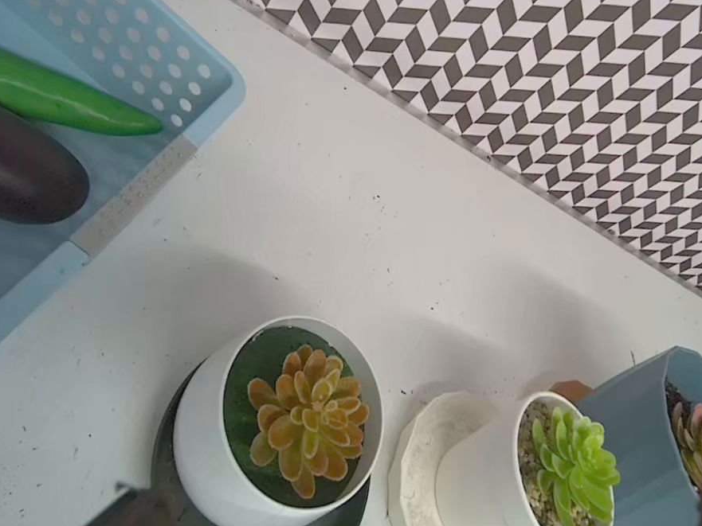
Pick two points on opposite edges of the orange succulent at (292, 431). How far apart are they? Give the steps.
Real size ≈ 6.2 cm
Endpoints: (253, 460), (358, 386)
Apparent size = √((358 - 253)² + (460 - 386)²) = 128 px
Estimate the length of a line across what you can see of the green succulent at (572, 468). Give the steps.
Real size ≈ 4.8 cm
Endpoints: (539, 482), (610, 453)
Apparent size = √((610 - 539)² + (482 - 453)²) = 77 px
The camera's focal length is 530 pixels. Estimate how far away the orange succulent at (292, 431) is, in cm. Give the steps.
Depth = focal length · real size / apparent size = 530 · 6.2 / 128 = 25.7 cm
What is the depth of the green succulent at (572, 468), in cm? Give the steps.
Depth = focal length · real size / apparent size = 530 · 4.8 / 77 = 33.0 cm
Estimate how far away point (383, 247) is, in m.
0.469
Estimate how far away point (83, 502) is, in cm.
26.0
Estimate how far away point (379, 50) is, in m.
0.553
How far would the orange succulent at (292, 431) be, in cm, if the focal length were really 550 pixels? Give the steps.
Depth = focal length · real size / apparent size = 550 · 6.2 / 128 = 26.6 cm
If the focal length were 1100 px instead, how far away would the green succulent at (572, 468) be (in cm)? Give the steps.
Depth = focal length · real size / apparent size = 1100 · 4.8 / 77 = 68.6 cm
